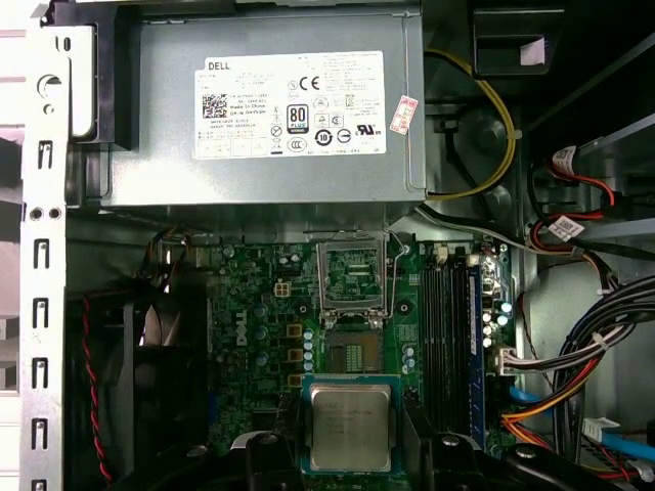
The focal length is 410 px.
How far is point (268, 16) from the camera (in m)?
0.165
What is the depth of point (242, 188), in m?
0.164
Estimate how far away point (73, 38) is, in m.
0.155
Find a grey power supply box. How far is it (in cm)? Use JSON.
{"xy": [280, 115], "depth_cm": 16.5}
